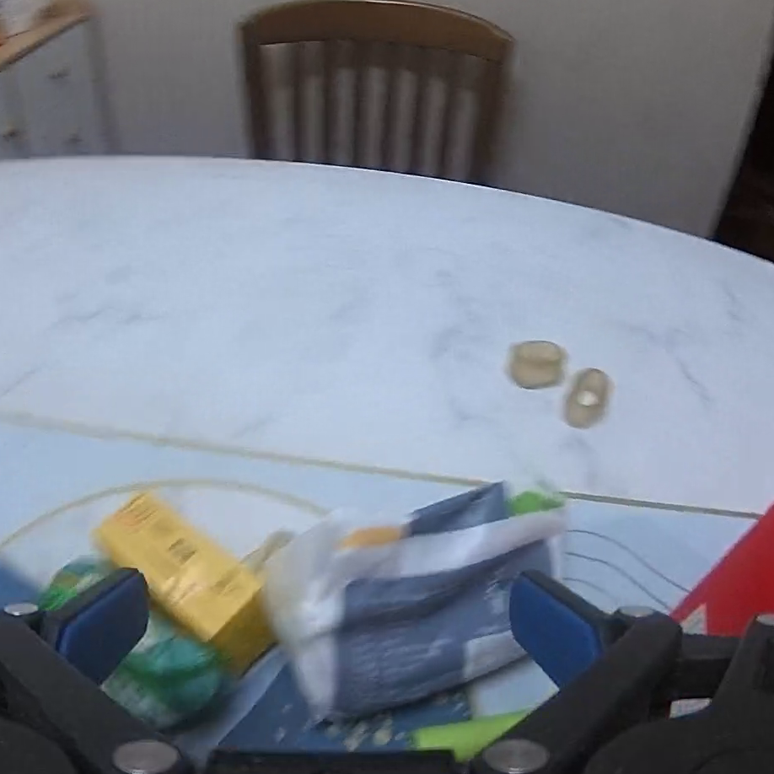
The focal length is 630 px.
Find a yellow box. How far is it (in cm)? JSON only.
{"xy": [186, 572], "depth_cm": 23.1}
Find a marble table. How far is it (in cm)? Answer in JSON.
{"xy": [261, 276], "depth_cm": 39.9}
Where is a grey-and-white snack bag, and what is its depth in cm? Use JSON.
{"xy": [415, 598], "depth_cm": 20.4}
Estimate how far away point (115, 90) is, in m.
1.075
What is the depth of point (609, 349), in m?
0.360
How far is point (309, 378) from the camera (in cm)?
34.0
